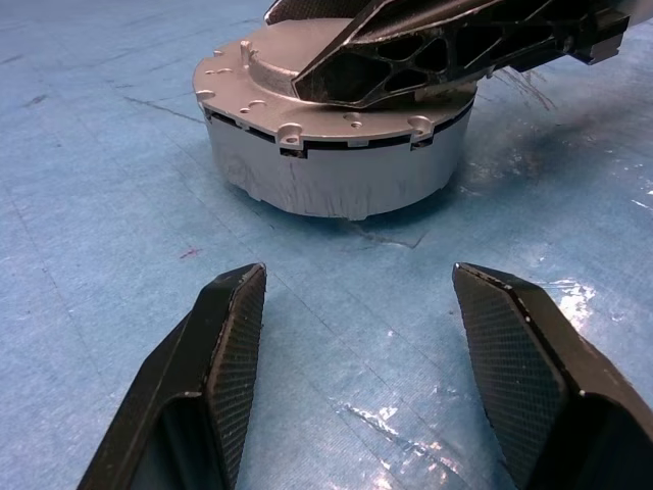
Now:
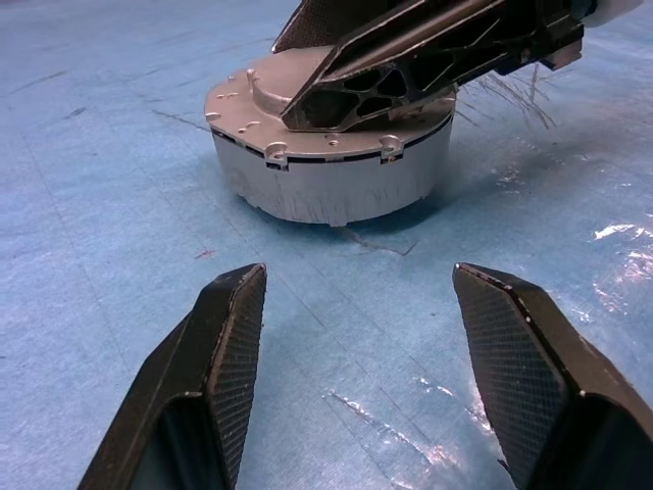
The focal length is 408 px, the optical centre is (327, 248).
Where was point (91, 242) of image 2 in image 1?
[58, 244]
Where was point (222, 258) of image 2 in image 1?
[211, 257]
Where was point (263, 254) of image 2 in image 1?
[257, 252]
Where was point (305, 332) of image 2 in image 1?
[311, 338]
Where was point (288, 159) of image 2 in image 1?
moved
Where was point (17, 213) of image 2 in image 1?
out of view
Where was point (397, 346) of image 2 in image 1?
[415, 350]
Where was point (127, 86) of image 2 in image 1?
[93, 71]
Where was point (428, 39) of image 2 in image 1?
moved
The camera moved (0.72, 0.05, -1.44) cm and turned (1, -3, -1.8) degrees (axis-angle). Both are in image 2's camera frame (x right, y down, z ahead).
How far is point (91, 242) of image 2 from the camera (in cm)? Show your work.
Match in image 1: (58, 244)
Lens distortion: small
Corrected for the turn = (58, 244) rotated by (-1, 3, 1.8) degrees = (88, 243)
Shift in x = 88 - 91 = -3 px, too small to triangulate
Depth ~ 15.2 cm
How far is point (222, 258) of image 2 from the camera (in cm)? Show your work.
Match in image 1: (211, 257)
Lens distortion: small
Corrected for the turn = (211, 257) rotated by (-1, 3, 1.8) degrees = (233, 261)
Shift in x = 233 - 222 = 11 px
Pixels from centre = 233 - 327 = -94 px
Depth = (focal length * move right - pixels from centre * move ahead) / shift = (408 * 0.72 - (-94) * (-1.44)) / 11 = (293.76 - 135.36) / 11 = 158.4 / 11 = 14.4 cm
